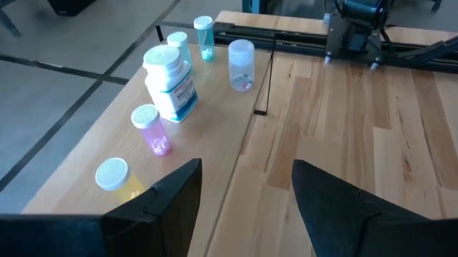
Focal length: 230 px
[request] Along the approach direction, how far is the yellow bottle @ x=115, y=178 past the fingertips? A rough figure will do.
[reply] I'd say 6cm.
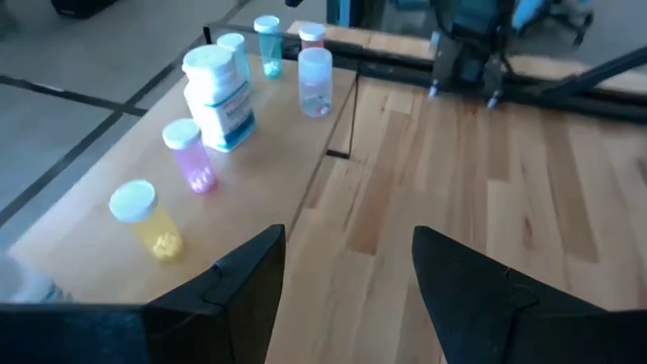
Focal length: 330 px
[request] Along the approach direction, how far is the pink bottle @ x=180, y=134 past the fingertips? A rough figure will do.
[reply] I'd say 14cm.
